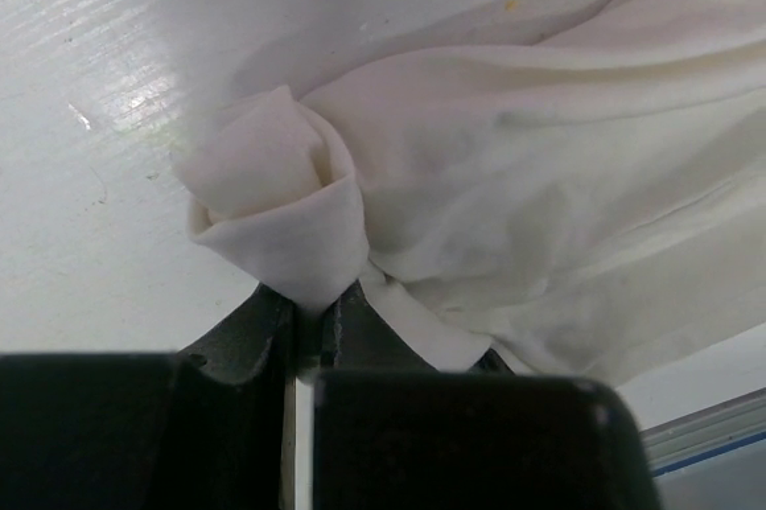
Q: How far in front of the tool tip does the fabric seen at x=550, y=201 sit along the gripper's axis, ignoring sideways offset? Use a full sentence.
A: Measured along the approach axis, the fingertips are short of the fabric by 2.5 centimeters.
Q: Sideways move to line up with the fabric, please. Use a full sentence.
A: To be in line with the fabric, the fingertips should slide 7.2 centimeters right.
